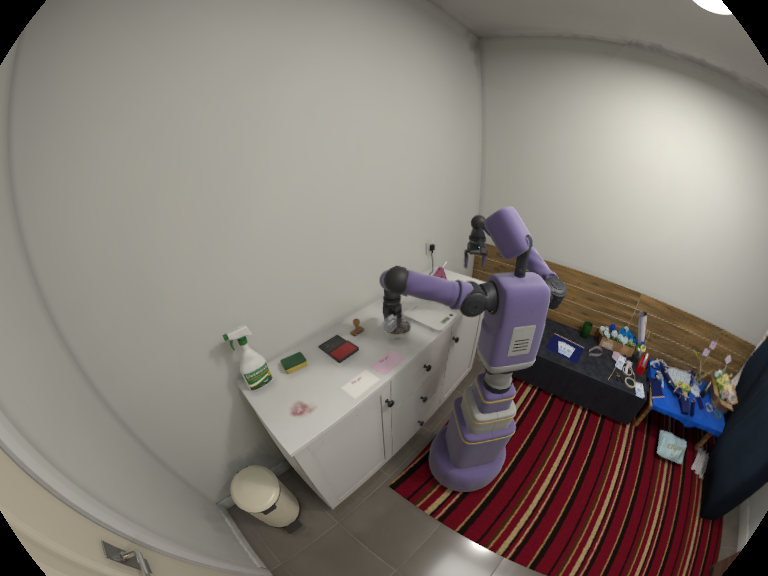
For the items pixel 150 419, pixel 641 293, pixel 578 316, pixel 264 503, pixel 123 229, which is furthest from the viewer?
pixel 578 316

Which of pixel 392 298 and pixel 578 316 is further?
pixel 578 316

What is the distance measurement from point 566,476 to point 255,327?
187.4 cm

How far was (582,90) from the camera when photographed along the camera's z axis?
1.111 meters

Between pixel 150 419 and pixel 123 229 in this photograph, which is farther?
pixel 150 419

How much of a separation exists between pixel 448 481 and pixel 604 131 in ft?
7.756

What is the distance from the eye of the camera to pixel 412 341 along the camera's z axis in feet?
3.688

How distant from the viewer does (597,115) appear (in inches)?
44.44

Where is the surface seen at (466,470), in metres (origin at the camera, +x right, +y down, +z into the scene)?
(0.415, 0.918, 1.084)

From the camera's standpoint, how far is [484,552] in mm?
790

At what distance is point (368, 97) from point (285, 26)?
0.485m

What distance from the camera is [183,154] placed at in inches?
21.69

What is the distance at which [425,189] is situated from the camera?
1.462 metres

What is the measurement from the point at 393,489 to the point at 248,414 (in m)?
0.872

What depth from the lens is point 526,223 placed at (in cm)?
186.1

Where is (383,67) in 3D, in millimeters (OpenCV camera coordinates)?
(-2, -1016, 940)

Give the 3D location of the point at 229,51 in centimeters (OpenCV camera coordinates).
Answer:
(-48.0, -73.4, 49.6)

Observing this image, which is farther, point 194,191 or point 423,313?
point 423,313

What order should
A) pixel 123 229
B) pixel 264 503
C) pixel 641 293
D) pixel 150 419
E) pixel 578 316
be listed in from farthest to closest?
pixel 578 316, pixel 641 293, pixel 264 503, pixel 150 419, pixel 123 229

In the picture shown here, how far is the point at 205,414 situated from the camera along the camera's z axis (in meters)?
0.827

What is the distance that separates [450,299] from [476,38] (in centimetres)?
215.0

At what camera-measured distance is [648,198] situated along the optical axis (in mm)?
1099

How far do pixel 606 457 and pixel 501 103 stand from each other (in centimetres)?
264.0
